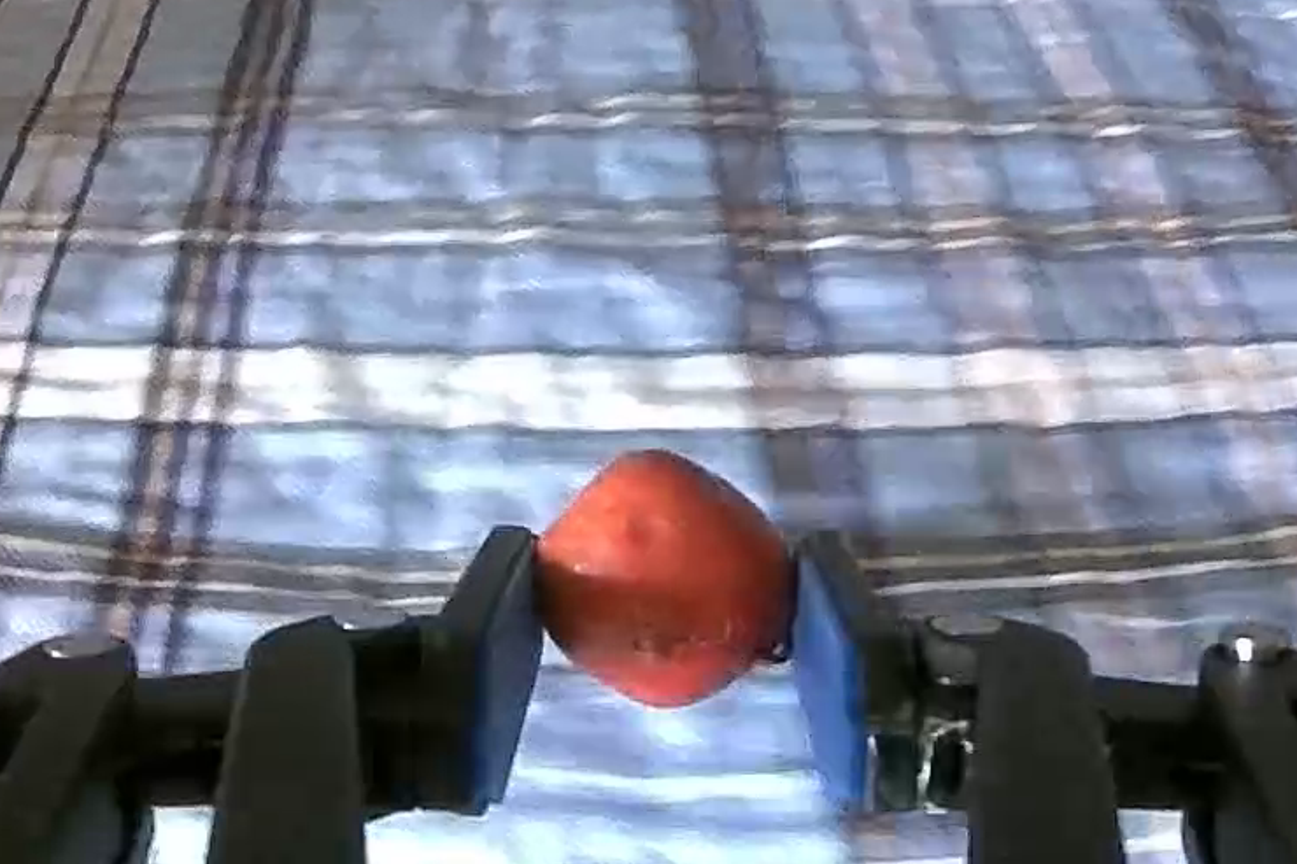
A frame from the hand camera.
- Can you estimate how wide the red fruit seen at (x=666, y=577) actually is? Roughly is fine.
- Around 1 in.
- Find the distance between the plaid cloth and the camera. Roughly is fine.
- Around 11 in.
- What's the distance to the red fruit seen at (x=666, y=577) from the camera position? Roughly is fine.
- Around 5 in.
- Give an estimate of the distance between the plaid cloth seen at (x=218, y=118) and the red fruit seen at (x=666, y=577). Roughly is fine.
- Around 7 in.
